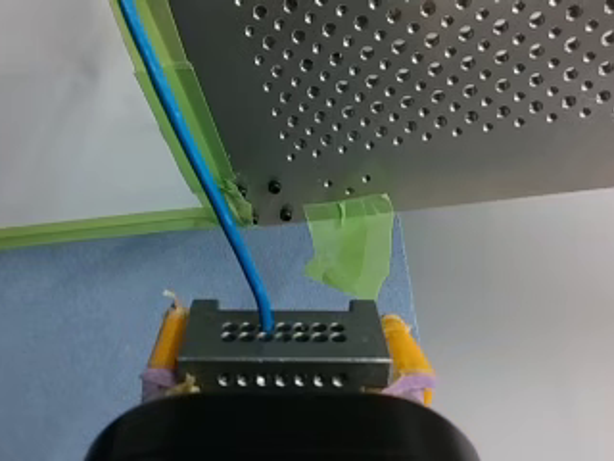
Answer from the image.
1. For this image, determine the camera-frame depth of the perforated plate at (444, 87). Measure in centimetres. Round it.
It's about 39 centimetres away.
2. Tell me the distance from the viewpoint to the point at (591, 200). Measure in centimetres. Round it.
Roughly 65 centimetres from the viewpoint.
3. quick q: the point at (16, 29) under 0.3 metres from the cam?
No
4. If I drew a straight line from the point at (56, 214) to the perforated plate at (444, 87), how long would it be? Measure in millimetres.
Estimated: 357 millimetres.
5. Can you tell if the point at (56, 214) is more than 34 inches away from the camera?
No
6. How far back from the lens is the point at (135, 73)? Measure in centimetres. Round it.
It's 41 centimetres away.
